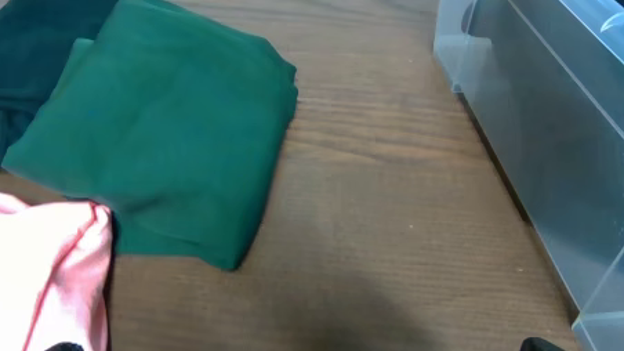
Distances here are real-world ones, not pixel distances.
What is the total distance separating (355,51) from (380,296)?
0.249 m

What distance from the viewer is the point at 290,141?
0.328 m

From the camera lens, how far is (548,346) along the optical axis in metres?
0.087

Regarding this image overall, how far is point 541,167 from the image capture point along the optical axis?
237 mm

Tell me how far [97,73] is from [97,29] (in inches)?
6.26

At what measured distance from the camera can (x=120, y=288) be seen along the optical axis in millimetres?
240

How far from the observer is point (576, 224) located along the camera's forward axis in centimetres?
21.0

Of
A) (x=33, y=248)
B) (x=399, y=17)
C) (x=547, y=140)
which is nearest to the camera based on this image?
(x=33, y=248)

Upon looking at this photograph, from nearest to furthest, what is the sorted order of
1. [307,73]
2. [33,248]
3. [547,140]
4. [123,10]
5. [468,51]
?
[33,248] < [547,140] < [123,10] < [468,51] < [307,73]

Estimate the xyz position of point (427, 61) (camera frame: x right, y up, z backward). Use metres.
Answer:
(0.101, 0.100, -0.407)

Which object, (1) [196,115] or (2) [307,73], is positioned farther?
(2) [307,73]

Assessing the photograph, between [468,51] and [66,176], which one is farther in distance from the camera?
[468,51]

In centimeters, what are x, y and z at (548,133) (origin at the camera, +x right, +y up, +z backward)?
(11.4, 2.0, -22.2)

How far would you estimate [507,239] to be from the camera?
271 millimetres

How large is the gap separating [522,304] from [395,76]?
8.53 inches

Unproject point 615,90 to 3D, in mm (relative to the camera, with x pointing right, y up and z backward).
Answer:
(110, 31, -170)

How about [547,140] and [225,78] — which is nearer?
[547,140]

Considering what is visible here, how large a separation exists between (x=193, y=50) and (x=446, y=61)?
0.686ft

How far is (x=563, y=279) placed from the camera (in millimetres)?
237

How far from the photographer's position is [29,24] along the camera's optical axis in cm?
36.0

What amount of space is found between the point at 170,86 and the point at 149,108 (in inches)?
0.81

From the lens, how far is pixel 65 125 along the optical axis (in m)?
0.217

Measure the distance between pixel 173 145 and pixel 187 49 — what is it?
7.0 cm
